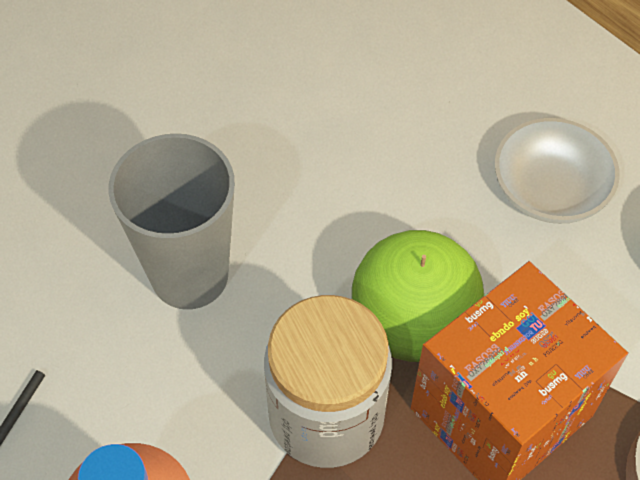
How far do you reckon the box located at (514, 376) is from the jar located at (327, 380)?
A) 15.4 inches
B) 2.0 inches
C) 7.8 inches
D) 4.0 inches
D) 4.0 inches
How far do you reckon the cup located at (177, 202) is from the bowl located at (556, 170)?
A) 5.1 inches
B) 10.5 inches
B) 10.5 inches
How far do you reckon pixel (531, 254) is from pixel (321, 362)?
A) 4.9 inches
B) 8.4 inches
B) 8.4 inches
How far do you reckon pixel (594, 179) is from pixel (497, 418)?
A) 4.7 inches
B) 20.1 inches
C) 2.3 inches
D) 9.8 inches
D) 9.8 inches
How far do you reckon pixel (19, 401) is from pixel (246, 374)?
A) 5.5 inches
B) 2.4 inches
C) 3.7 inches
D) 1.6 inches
A) 5.5 inches
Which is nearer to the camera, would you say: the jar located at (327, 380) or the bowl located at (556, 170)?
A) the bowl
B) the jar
B) the jar
